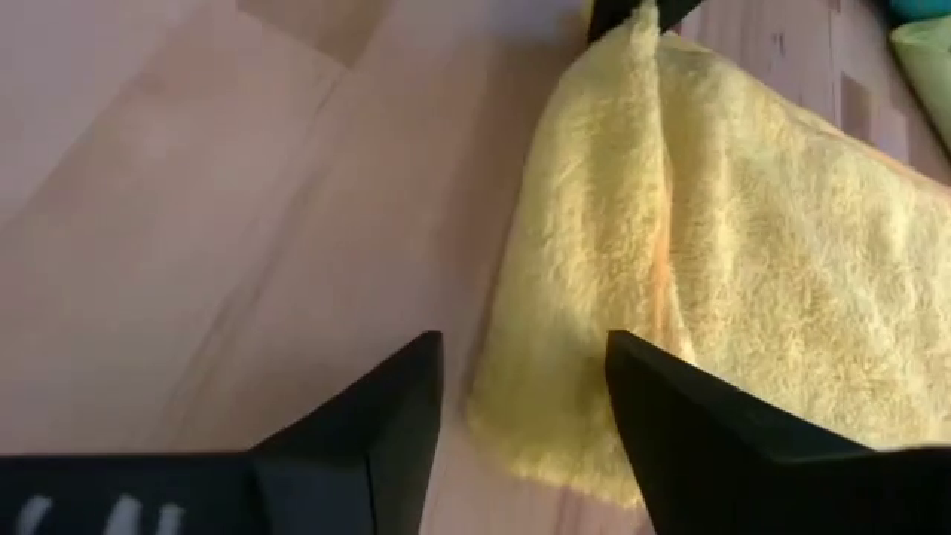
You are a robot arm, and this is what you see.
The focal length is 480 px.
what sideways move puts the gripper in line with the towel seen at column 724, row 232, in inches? 2 inches to the right
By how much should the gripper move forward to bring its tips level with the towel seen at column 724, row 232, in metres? 0.03 metres
